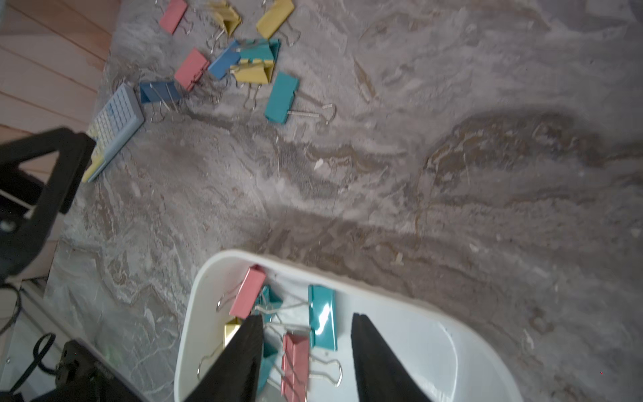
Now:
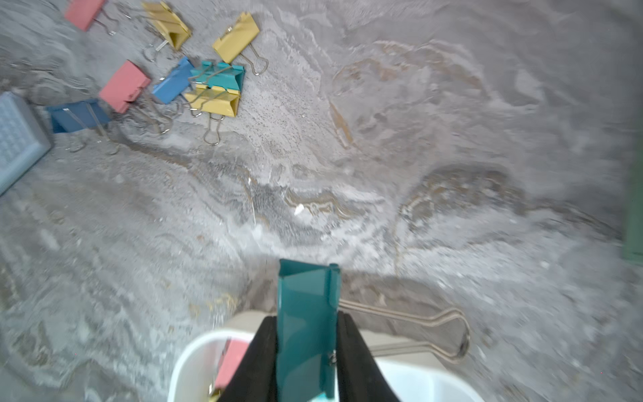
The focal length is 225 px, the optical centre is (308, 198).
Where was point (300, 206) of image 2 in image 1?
[320, 161]
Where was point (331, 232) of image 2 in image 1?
[348, 186]
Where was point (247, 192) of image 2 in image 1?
[275, 149]
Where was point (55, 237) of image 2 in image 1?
[139, 188]
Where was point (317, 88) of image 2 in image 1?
[343, 49]
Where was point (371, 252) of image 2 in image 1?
[389, 207]
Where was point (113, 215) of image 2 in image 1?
[176, 170]
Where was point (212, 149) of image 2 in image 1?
[249, 114]
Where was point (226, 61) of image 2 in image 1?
[265, 38]
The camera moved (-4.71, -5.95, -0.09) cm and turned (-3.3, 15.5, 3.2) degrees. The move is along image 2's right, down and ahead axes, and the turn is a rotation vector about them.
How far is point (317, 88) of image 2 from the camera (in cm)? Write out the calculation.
Same point in image 1: (343, 49)
Lens distortion: small, but non-square pixels can throw off triangulation
Estimated depth: about 24.6 cm
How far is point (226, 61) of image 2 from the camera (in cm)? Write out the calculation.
Same point in image 1: (265, 38)
Lens distortion: small, but non-square pixels can throw off triangulation
Estimated depth: about 25.1 cm
